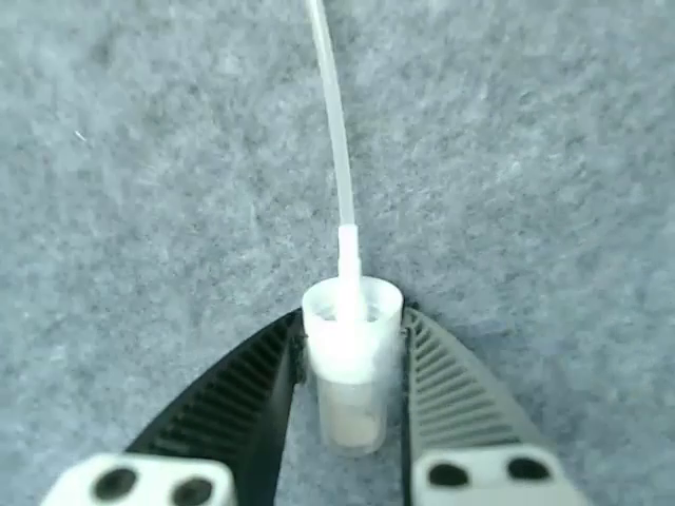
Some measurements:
- Check: point (188, 458) nearer than 15 cm to camera? Answer yes or no.
- yes
- Please compute the straight-line distance between point (188, 458) and point (180, 164). Tell me briefly.
- A straight line from point (188, 458) to point (180, 164) would be 6.5 cm long.
- Please tell me the depth of point (95, 116) as seen from the camera. Tell me briefly.
- In this image, the depth of point (95, 116) is roughly 10.9 cm.
- Depth estimate for point (512, 208), please. Tell me briefly.
- Seen from the camera, point (512, 208) lies at a depth of 10.9 cm.
- What is the depth value of point (118, 363)? Tell me briefly.
- In camera coordinates, point (118, 363) has a depth of 13.6 cm.
- How far away does point (142, 91) sit from the point where this was shot? Tell me briefly.
- Measured from the camera, point (142, 91) is 10.6 cm away.
- 5 cm: is point (177, 43) farther than that from the camera? Answer yes or no.
- yes
